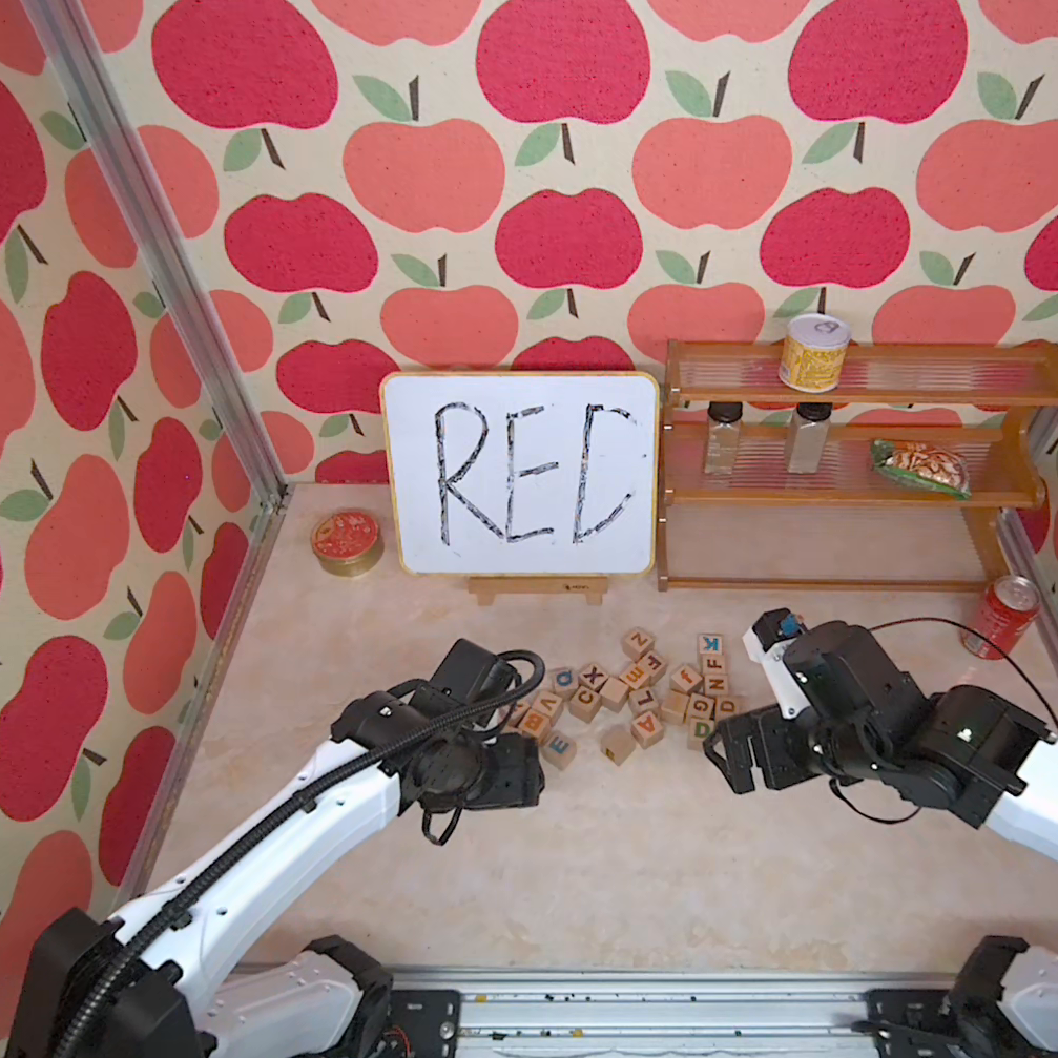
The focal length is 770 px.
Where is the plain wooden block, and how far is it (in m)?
(621, 741), 0.941 m
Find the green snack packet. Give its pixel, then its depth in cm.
(941, 470), 96.2 cm
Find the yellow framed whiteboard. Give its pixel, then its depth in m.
(498, 473), 0.993 m
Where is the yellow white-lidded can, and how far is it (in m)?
(808, 367), 0.903 m
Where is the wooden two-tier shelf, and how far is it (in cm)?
(911, 473), 97.2 cm
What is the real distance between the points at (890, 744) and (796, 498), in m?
0.512
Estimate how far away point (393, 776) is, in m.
0.537
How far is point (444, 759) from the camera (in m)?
0.579
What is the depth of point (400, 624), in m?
1.061
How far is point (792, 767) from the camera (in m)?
0.658
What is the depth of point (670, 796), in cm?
91.2
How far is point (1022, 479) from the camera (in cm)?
101.1
